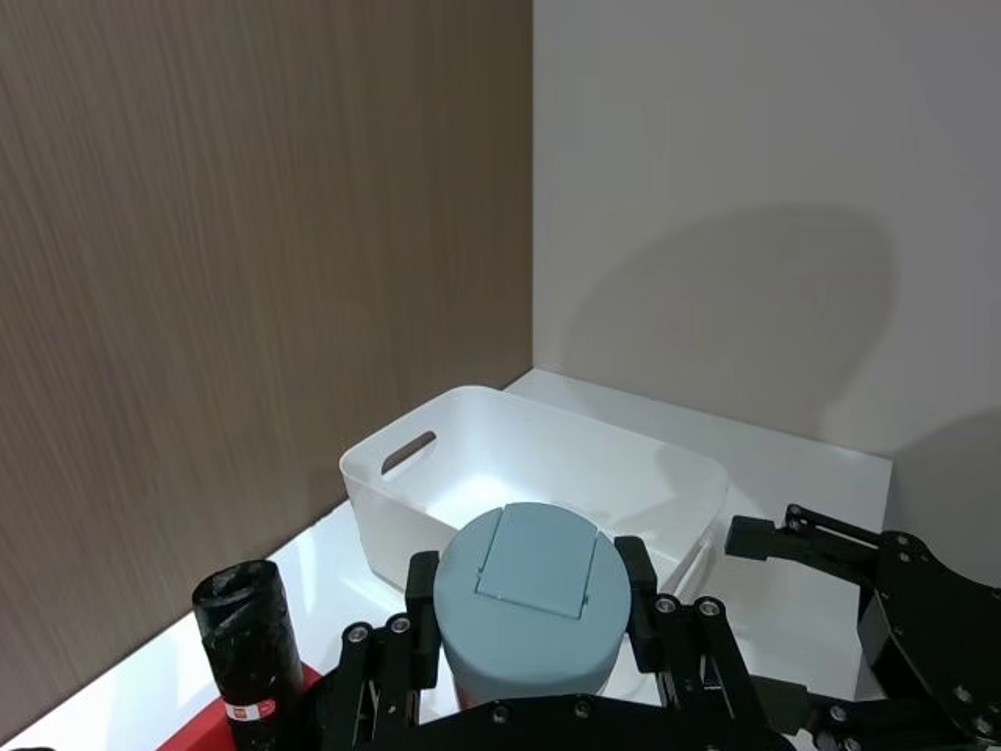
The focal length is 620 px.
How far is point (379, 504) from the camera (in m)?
0.506
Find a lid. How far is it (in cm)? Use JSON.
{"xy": [529, 582], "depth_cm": 16.1}
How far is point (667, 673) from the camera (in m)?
0.148
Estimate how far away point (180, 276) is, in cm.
46.4
